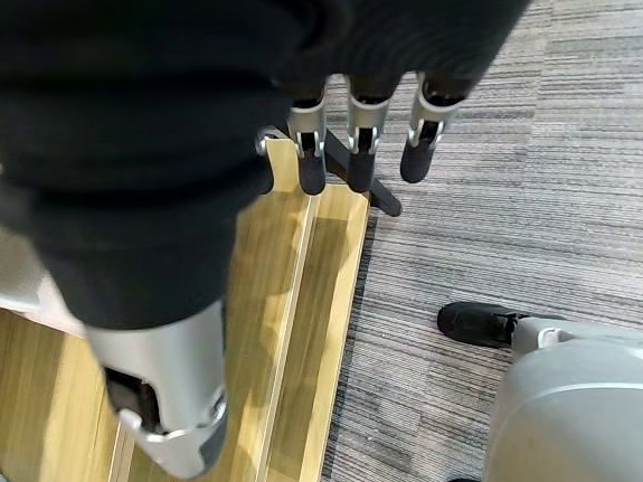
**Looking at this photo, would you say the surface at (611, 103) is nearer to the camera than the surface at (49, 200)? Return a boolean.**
false

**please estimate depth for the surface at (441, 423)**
about 54.8 centimetres

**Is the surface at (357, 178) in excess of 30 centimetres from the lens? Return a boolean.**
false

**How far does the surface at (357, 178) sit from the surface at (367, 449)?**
about 54.6 centimetres

